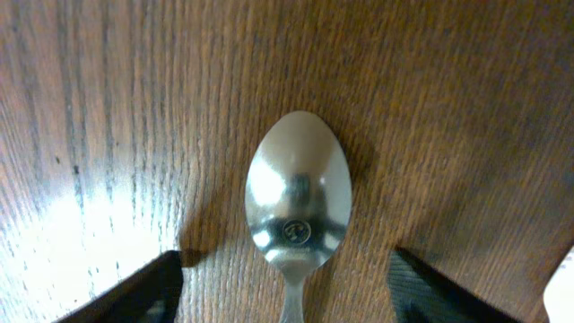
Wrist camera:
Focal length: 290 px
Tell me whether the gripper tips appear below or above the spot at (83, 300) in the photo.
The gripper tips appear above the spot at (83, 300) in the photo.

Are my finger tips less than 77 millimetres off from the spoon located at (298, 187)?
yep

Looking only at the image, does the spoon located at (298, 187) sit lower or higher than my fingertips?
In the image, the spoon located at (298, 187) appears higher than the fingertips.

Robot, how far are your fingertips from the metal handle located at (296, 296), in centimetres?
About 1.3 centimetres from the metal handle located at (296, 296).

